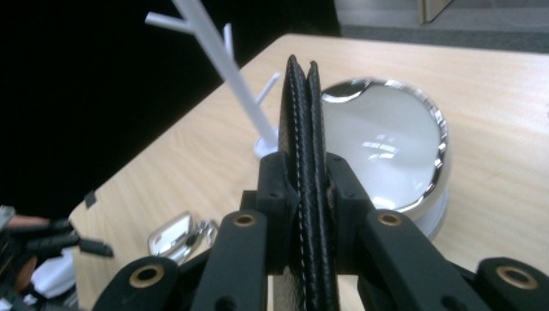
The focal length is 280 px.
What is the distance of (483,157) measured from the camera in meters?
0.274

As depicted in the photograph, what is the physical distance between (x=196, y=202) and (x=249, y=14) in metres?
0.950

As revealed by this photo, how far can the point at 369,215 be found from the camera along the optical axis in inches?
2.86

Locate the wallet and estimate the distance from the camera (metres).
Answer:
(302, 161), 0.090 metres

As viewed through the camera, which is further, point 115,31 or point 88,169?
point 88,169

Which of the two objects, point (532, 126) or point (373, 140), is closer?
point (373, 140)

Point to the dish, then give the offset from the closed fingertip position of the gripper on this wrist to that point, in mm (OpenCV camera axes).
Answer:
[389,149], offset (82, -11, 109)

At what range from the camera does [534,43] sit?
1.120 metres

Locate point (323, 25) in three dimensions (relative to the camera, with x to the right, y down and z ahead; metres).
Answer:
(0.251, -0.664, 1.435)

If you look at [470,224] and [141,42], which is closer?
[470,224]

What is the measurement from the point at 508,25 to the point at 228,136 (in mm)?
1463

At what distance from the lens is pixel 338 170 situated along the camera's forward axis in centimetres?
9.2

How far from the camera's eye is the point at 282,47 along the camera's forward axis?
0.589m

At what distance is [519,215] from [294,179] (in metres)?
0.246

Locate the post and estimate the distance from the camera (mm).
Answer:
[223,71], 325 mm

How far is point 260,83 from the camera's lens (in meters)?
0.530

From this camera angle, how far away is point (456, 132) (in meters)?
0.304

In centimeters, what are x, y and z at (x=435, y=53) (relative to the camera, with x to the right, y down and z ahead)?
(23.0, -14.4, 39.7)

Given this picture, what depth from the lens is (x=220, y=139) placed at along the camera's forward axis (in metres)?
0.466

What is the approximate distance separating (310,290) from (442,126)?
18.8 cm
